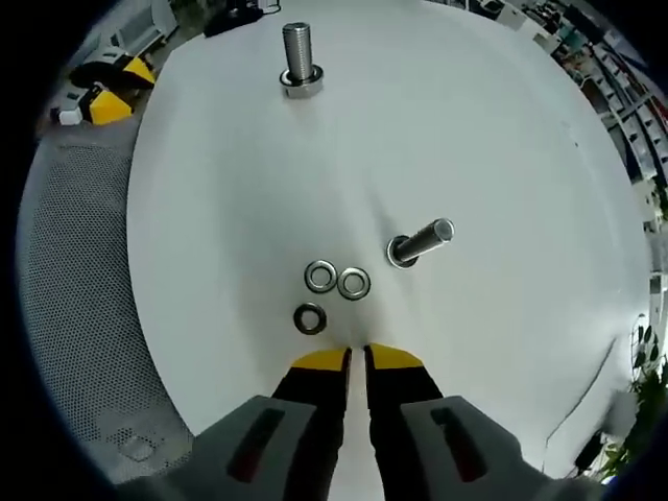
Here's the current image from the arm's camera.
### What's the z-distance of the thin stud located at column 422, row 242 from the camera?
8.9 centimeters

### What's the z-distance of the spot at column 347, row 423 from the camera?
11.4 centimeters

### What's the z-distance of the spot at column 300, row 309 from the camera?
12.5 centimeters

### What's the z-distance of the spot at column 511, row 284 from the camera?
13.3 centimeters

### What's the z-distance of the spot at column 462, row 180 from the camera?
14.4 centimeters

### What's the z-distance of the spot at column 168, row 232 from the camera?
12.9 centimeters

